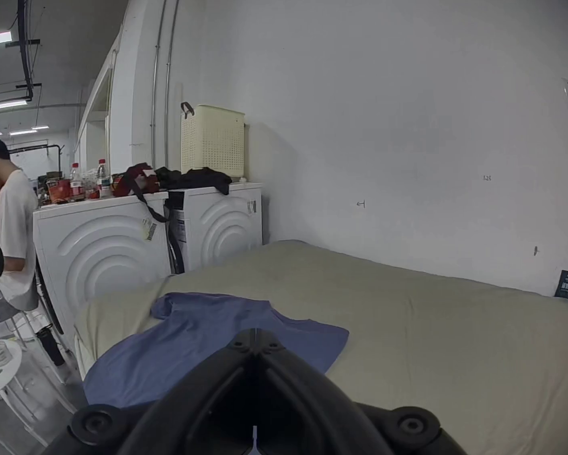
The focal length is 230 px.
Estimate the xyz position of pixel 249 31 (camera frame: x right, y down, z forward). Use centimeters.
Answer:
(-22.2, -154.2, 135.3)

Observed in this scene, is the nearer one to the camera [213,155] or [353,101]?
[353,101]

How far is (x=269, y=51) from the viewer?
1296 mm

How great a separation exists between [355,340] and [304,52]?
1.52 metres

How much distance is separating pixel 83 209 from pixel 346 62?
4.727 feet

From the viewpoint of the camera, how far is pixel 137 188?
29.93 inches

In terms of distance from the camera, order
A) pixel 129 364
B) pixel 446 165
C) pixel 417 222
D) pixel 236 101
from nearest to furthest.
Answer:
pixel 129 364, pixel 446 165, pixel 417 222, pixel 236 101

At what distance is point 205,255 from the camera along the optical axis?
1.09 m

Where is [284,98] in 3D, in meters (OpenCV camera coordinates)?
(0.017, -0.829, 1.324)

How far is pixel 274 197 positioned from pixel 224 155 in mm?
428

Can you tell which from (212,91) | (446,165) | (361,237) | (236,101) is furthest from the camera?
(212,91)

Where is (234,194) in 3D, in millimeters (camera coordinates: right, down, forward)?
(-263, -182, 1207)

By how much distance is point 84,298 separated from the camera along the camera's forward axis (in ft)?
2.01

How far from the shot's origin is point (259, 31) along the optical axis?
4.276ft

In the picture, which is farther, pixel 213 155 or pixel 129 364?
pixel 213 155

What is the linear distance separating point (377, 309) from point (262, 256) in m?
0.60

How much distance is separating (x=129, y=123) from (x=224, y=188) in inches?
44.45

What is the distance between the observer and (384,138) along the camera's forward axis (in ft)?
3.40

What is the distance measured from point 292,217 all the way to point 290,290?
2.415ft

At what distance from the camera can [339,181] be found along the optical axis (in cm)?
122.5

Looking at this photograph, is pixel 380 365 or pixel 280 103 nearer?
pixel 380 365

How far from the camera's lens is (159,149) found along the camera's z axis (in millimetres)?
1609

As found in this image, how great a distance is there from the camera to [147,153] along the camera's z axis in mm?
1531
